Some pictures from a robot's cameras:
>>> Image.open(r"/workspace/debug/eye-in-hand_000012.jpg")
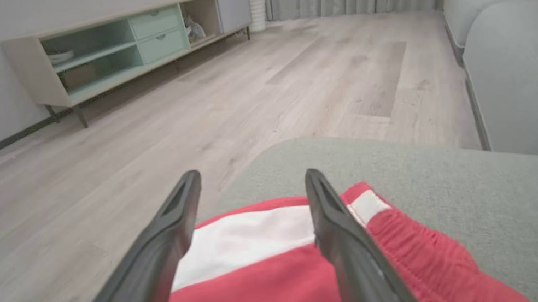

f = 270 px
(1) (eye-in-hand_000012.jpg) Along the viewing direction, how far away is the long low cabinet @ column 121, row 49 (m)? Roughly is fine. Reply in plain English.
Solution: I'd estimate 1.6 m.
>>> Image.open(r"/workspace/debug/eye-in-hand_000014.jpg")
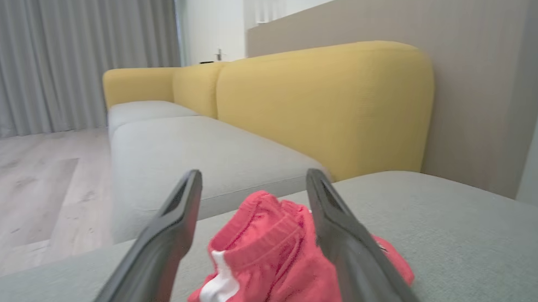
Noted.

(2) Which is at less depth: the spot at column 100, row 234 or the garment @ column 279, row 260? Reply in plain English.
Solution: The garment @ column 279, row 260 sits closer.
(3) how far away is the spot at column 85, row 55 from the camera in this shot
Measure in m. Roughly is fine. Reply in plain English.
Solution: Roughly 2.8 m from the viewpoint.
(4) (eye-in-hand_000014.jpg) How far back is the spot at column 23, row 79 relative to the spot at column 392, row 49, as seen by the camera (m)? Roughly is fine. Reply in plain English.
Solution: Close to 1.8 m.
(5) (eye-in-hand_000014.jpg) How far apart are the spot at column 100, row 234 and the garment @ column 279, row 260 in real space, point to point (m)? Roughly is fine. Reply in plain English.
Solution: Best guess: 1.0 m.
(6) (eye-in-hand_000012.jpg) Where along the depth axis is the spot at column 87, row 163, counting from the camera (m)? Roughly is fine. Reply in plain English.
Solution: About 1.1 m from the camera.
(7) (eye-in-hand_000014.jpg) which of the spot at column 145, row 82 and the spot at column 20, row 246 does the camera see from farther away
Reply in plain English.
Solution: The spot at column 145, row 82 is more distant.
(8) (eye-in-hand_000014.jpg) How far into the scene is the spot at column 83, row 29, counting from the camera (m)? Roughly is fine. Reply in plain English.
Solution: Roughly 2.8 m.
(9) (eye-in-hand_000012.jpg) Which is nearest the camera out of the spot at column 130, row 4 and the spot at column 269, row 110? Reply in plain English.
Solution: Going with the spot at column 269, row 110.
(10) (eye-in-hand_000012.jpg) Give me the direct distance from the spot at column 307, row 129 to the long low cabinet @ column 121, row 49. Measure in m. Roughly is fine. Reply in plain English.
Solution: Around 1.3 m.
